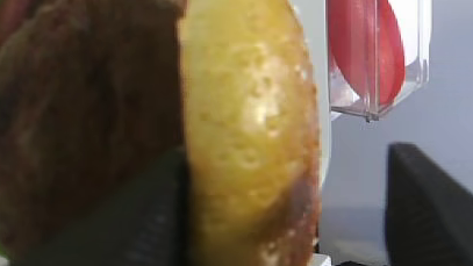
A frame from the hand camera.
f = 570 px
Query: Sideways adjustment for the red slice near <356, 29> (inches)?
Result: 1.6 to the right
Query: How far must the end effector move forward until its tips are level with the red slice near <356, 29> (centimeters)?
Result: 20.1
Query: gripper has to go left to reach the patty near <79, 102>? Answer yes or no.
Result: Yes.
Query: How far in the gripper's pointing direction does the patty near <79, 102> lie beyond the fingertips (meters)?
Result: 0.015
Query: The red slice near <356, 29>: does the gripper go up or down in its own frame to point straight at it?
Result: down
